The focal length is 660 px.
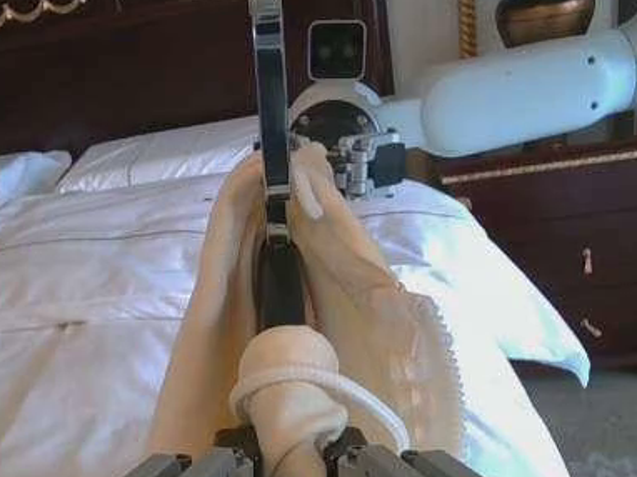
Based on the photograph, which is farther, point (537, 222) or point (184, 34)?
point (184, 34)

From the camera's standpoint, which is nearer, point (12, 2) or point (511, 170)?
point (511, 170)

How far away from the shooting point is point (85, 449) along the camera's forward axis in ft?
2.103

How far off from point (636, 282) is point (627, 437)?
0.337 m

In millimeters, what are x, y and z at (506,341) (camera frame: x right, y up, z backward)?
(236, -131, -853)

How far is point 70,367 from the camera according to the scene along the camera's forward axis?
0.787 m

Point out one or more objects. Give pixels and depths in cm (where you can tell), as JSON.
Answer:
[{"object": "garment", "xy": [354, 299]}, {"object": "dark headboard", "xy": [45, 65], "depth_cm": 182.8}, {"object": "hanger", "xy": [265, 130]}]

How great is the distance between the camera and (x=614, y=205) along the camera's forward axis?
1.450 m

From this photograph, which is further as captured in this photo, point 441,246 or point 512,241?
point 512,241

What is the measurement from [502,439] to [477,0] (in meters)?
1.466

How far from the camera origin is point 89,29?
1792 millimetres

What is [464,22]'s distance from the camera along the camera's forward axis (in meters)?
1.825

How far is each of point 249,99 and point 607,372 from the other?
1.158 meters

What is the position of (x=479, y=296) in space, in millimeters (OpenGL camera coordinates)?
(201, -74, -850)

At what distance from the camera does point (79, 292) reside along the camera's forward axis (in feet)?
3.023

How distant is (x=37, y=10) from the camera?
177.2 centimetres

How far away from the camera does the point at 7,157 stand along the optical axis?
72.31 inches

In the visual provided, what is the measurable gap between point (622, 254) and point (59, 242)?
1.168 meters
